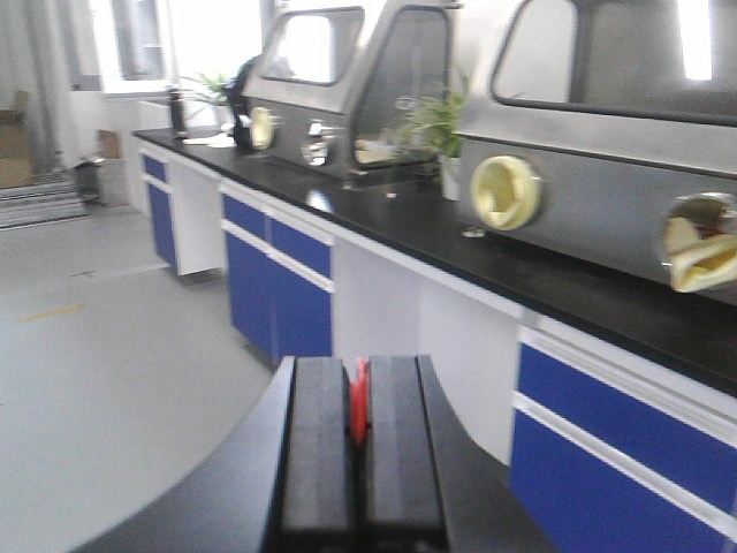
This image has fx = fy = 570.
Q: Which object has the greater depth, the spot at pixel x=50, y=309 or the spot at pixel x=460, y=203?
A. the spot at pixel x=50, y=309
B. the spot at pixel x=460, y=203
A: A.
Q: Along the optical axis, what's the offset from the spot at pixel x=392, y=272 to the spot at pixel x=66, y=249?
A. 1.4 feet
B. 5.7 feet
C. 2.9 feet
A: B.
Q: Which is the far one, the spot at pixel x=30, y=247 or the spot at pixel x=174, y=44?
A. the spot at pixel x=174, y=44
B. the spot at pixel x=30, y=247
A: B.
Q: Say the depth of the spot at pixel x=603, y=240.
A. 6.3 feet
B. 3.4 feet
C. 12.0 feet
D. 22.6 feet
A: B.
